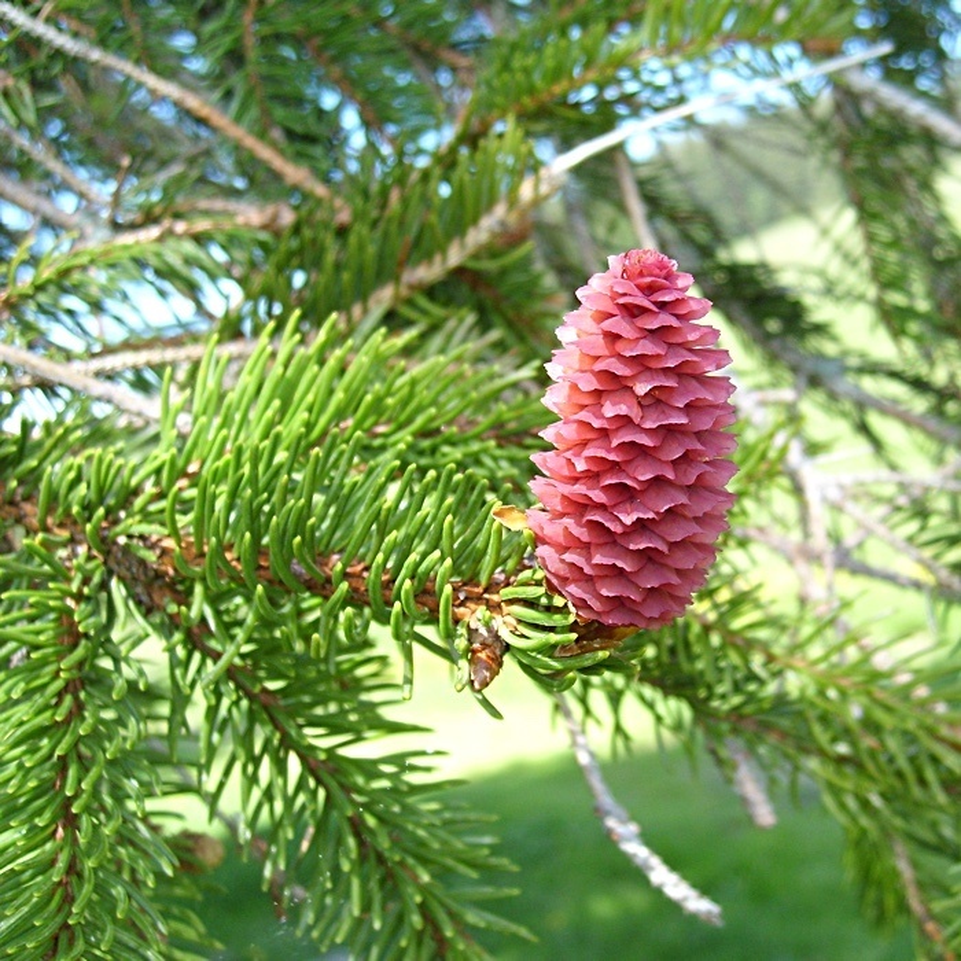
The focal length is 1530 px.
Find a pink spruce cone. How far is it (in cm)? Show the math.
Location: (634, 448)
Opposite edges: (623, 623), (645, 250)
Size in pixels = sqrt((645 - 623)^2 + (623 - 250)^2) = 374 px
True size: about 4.8 cm
Distance from the camera = focal length * true size / size in pixels = 1530 * 4.8 / 374 = 19.6 cm
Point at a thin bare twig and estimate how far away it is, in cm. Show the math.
Location: (710, 103)
Opposite edges: (551, 166), (891, 45)
Size in pixels = sqrt((891 - 551)^2 + (166 - 45)^2) = 361 px
True size: about 6.8 cm
Distance from the camera = focal length * true size / size in pixels = 1530 * 6.8 / 361 = 28.8 cm
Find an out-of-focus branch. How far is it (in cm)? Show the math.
Location: (633, 832)
Opposite edges: (559, 695), (707, 923)
Size in pixels = sqrt((707 - 559)^2 + (923 - 695)^2) = 272 px
True size: about 4.4 cm
Distance from the camera = focal length * true size / size in pixels = 1530 * 4.4 / 272 = 24.8 cm
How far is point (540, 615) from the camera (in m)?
0.204
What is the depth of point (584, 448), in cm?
19.9
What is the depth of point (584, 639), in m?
0.205
